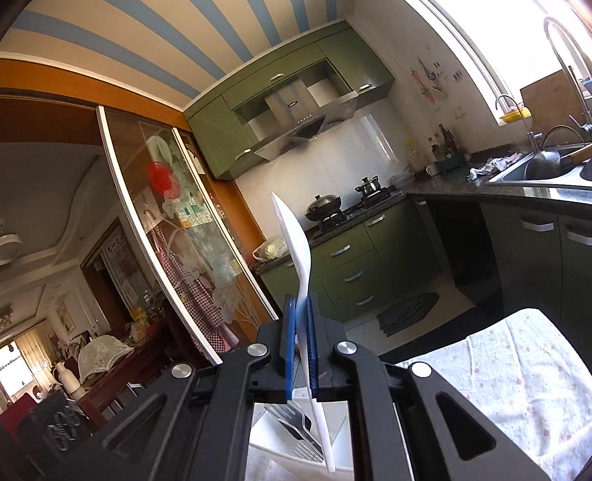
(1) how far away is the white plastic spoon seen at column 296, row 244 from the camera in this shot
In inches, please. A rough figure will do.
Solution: 5
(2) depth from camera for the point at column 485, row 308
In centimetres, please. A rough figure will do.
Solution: 96
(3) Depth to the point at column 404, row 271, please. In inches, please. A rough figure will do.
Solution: 66
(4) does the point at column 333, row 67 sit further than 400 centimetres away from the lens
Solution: no
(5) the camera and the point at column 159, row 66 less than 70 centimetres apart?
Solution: no
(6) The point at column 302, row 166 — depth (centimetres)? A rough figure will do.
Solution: 217
